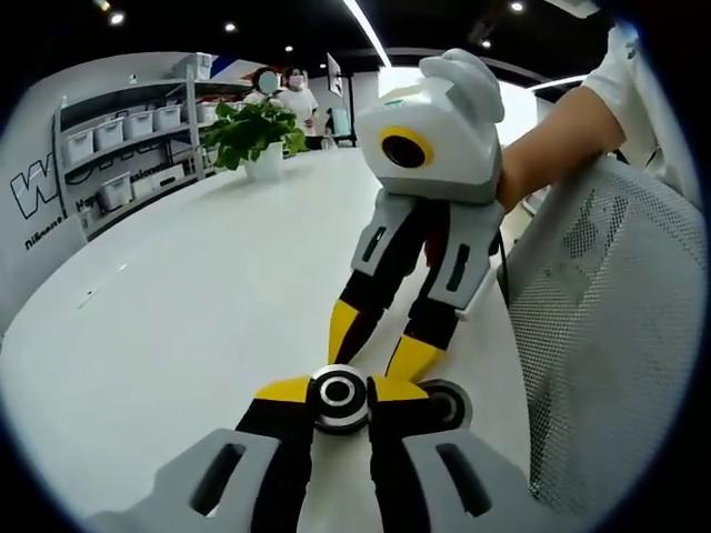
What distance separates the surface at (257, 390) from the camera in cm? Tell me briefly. Approximately 13.6 cm.
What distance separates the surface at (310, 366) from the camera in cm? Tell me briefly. Approximately 15.4 cm.
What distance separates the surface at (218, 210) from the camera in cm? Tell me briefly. Approximately 47.9 cm.
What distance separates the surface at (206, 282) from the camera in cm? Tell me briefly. Approximately 24.1 cm.
